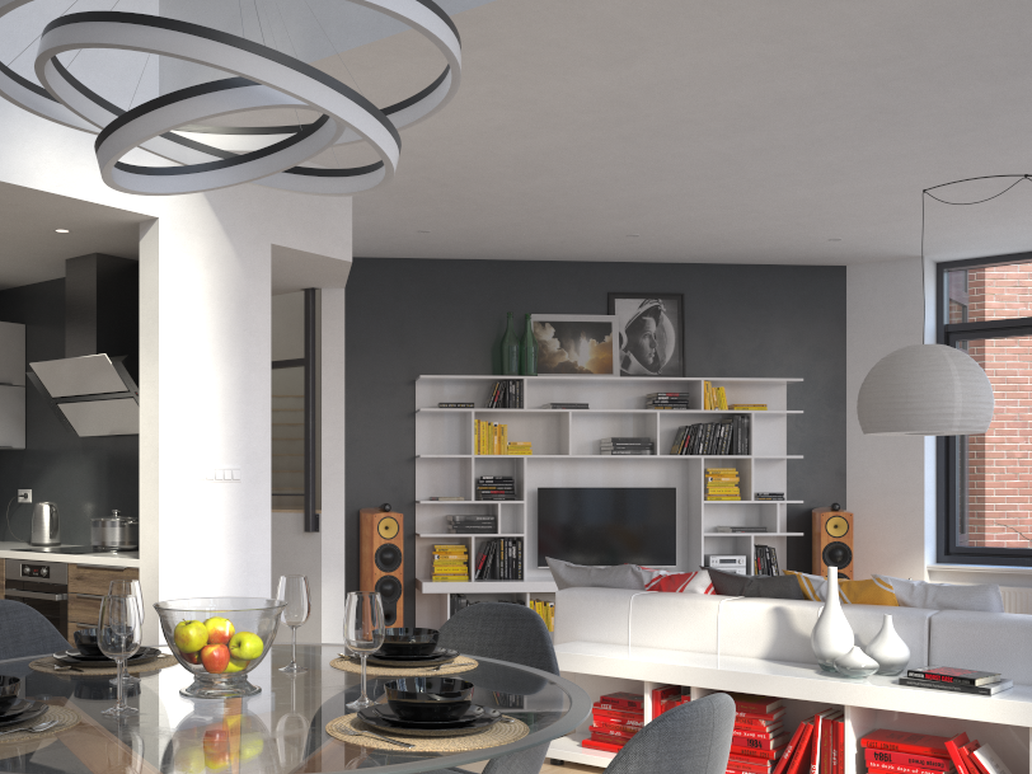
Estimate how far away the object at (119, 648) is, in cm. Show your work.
Edge pixels: (122, 581), (114, 716)
Real size: about 25.7 cm
Size in pixels = sqrt((122 - 114)^2 + (716 - 581)^2) = 135 px
Focal length: about 1130 px
Depth = focal length * real size / size in pixels = 1130 * 25.7 / 135 = 215.1 cm
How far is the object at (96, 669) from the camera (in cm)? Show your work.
Edge pixels: (29, 667), (176, 663)
Real size: about 35.7 cm
Size in pixels = sqrt((176 - 29)^2 + (667 - 663)^2) = 147 px
Depth = focal length * real size / size in pixels = 1130 * 35.7 / 147 = 274.4 cm
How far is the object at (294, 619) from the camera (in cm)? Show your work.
Edge pixels: (293, 574), (293, 673)
Real size: about 23.0 cm
Size in pixels = 673 - 574 = 99 px
Depth = focal length * real size / size in pixels = 1130 * 23.0 / 99 = 262.5 cm
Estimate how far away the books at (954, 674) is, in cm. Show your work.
Edge pixels: (907, 670), (1000, 681)
Real size: about 32.9 cm
Size in pixels = sqrt((1000 - 907)^2 + (681 - 670)^2) = 94 px
Depth = focal length * real size / size in pixels = 1130 * 32.9 / 94 = 395.5 cm
